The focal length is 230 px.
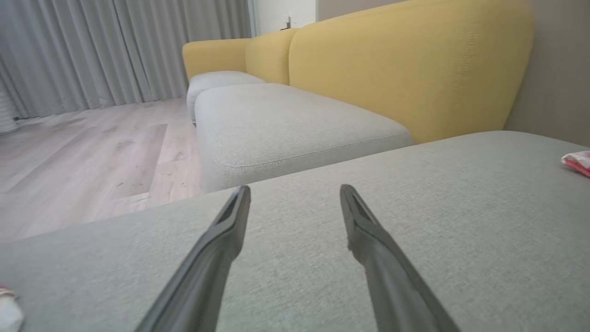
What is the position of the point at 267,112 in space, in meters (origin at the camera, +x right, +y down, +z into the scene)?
(-0.084, -0.191, 0.684)

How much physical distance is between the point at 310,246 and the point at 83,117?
330.9cm

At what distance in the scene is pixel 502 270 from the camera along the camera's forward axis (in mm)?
166

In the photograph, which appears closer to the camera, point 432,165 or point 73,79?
point 432,165

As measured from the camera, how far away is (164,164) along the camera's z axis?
1.252m

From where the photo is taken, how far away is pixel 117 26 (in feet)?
8.352

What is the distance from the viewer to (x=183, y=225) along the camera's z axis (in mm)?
244

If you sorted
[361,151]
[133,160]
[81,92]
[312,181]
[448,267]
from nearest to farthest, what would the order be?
[448,267] < [312,181] < [361,151] < [133,160] < [81,92]

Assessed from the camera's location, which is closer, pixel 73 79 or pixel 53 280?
pixel 53 280

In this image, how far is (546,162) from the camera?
0.329 metres

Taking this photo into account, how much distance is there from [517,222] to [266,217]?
0.817ft

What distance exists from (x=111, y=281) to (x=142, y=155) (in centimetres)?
146.1

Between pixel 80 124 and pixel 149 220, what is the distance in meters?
2.744

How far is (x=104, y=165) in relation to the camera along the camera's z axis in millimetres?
1272

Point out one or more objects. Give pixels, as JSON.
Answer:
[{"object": "garment", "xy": [576, 161]}]

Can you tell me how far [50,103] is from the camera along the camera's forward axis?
8.450 feet

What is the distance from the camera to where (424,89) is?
618mm

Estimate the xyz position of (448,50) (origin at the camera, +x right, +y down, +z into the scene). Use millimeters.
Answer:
(383, -310, 543)
